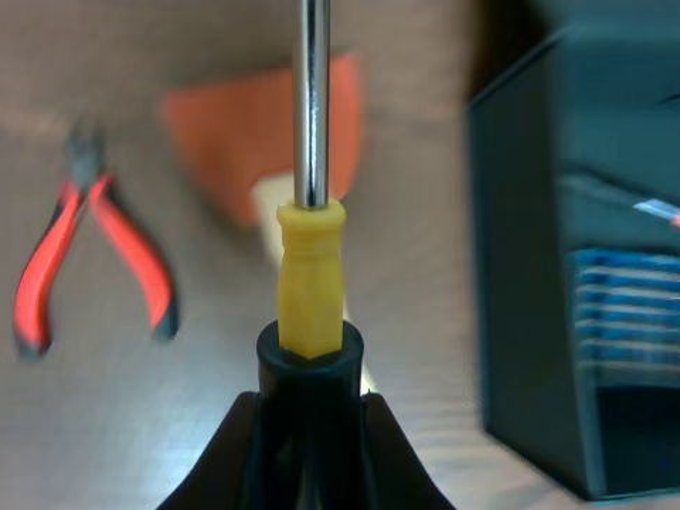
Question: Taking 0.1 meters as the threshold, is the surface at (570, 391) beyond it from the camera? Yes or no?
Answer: yes

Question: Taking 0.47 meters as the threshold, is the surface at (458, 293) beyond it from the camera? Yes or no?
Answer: no

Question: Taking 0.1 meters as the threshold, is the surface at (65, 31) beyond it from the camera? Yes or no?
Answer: yes

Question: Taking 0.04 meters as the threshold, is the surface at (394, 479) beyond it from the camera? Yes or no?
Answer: yes

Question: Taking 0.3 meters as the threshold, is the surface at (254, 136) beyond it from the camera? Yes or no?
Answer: no

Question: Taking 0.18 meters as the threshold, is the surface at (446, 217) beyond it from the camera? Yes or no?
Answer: yes

